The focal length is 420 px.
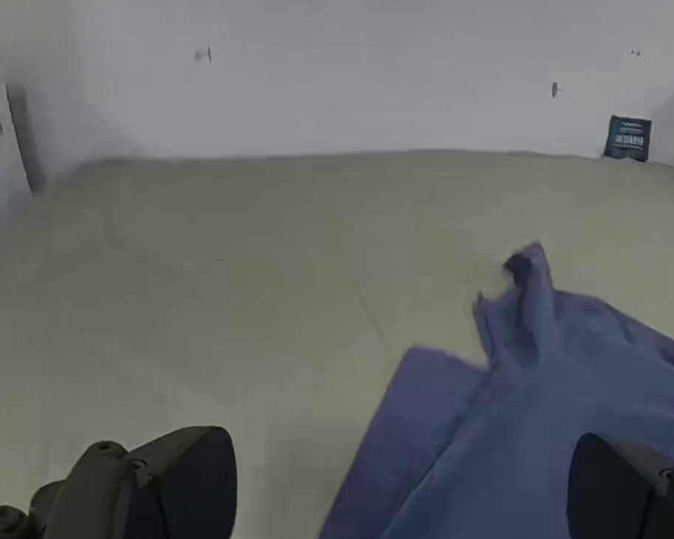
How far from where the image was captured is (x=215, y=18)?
3.052 ft

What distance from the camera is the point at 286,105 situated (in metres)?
1.057

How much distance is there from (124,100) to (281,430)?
1063mm

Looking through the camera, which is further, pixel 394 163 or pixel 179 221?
pixel 394 163

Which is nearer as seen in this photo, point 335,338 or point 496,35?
point 335,338

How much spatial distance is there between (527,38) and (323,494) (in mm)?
1142

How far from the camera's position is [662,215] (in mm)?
712

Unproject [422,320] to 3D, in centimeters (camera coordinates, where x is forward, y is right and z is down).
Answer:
(50.8, 10.5, 6.3)

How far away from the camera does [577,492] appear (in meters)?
0.090

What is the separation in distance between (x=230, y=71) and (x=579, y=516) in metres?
1.146

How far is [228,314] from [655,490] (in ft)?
1.679

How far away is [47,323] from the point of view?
51.5cm

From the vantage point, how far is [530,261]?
0.533 m

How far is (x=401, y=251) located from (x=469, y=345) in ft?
0.711

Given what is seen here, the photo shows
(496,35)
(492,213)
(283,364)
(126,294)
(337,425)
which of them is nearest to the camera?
(337,425)

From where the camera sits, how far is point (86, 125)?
1.079 meters

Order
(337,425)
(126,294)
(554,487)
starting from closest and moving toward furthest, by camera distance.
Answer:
(554,487) → (337,425) → (126,294)

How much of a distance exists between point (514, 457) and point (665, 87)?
132.0cm

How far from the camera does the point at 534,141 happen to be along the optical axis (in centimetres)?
109.7

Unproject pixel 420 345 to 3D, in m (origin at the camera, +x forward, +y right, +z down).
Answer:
(0.471, 0.095, 0.088)

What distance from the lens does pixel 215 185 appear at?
2.901 feet

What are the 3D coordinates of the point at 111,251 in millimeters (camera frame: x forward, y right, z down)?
(665, -392, -28)

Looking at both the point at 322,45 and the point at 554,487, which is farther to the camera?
the point at 322,45
